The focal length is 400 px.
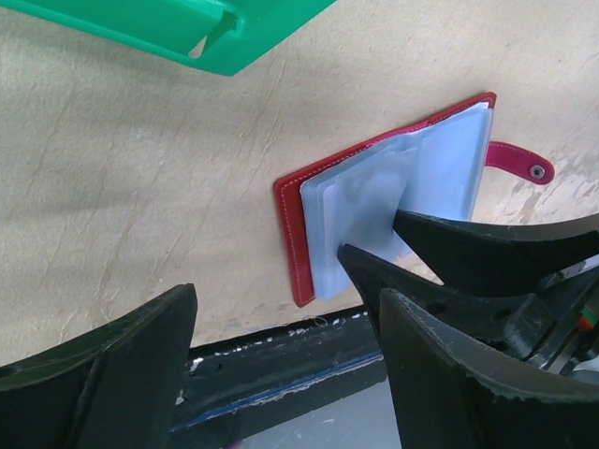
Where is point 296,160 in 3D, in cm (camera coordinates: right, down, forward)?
(-0.2, -3.3, 20.5)

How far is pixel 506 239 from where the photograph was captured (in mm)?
198

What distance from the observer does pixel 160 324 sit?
0.109m

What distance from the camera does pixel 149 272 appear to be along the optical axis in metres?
0.196

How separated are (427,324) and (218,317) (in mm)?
161

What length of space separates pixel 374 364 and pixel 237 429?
0.459 feet

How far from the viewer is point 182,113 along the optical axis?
0.162 metres

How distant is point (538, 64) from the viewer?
26.7cm

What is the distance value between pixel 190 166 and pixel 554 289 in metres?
0.171

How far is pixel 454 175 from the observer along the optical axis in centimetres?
26.6

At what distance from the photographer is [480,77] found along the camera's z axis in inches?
9.59

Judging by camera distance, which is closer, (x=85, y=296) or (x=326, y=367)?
(x=85, y=296)

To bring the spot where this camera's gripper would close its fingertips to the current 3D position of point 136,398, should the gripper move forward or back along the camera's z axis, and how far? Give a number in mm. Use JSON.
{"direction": "back", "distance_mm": 54}

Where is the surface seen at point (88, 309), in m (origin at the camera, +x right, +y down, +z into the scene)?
(-0.099, 0.040, 0.190)

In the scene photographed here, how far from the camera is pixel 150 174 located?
16.9 cm

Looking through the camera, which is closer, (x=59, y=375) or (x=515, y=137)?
(x=59, y=375)

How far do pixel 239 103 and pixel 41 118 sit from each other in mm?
73

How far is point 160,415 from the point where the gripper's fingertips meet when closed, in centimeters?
5.7

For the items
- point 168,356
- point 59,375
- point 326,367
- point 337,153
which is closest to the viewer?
point 59,375

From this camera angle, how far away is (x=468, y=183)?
28.0 centimetres

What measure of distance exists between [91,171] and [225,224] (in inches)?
2.66

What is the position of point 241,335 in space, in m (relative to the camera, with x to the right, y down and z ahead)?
(-0.038, 0.072, 0.261)

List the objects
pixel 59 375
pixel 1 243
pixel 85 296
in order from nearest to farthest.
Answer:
pixel 59 375, pixel 1 243, pixel 85 296

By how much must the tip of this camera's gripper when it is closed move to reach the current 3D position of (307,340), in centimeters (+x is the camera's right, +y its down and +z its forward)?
(1.1, 6.2, 15.3)

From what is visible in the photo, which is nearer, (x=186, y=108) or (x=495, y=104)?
(x=186, y=108)

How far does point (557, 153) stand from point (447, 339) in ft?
1.117

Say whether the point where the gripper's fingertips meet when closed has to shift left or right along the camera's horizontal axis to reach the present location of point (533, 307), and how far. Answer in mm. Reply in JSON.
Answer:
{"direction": "right", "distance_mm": 90}
